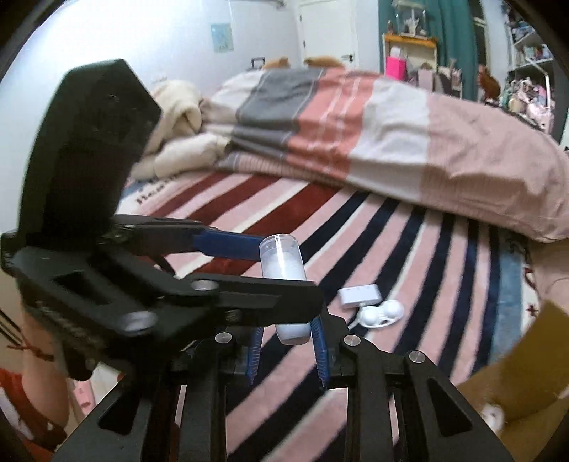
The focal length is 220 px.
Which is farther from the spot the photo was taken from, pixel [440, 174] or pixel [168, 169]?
Pixel [168, 169].

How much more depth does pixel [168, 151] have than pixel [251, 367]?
Approximately 51.5 centimeters.

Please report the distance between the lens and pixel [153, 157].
Approximately 60.9 centimeters.

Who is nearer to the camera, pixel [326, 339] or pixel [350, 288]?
Pixel [326, 339].

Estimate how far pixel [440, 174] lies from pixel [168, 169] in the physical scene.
Approximately 73.0 centimeters.

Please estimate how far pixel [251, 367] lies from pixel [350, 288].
Approximately 24.2 centimeters.

